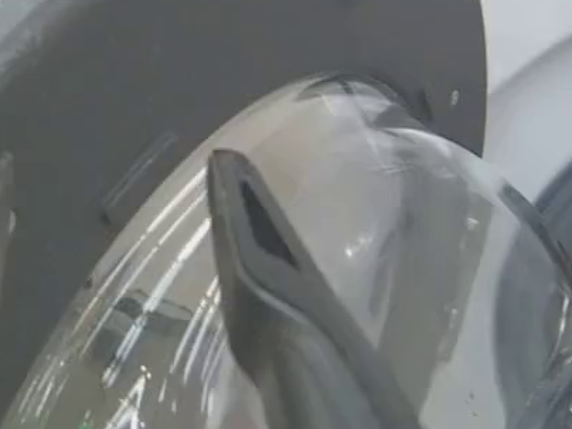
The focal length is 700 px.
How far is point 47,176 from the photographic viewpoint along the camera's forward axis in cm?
13.3

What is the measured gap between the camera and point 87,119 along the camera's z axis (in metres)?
0.139

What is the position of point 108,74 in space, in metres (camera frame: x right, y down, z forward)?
(-0.037, -0.029, 0.141)

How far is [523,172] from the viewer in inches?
18.71

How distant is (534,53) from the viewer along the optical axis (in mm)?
439

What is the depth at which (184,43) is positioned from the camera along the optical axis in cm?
16.0

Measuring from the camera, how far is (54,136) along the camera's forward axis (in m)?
0.132

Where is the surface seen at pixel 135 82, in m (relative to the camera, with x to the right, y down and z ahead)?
(-0.033, -0.029, 0.149)

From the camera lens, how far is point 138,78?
0.149 m

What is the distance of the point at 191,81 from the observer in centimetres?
16.5

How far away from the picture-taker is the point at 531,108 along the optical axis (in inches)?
18.18
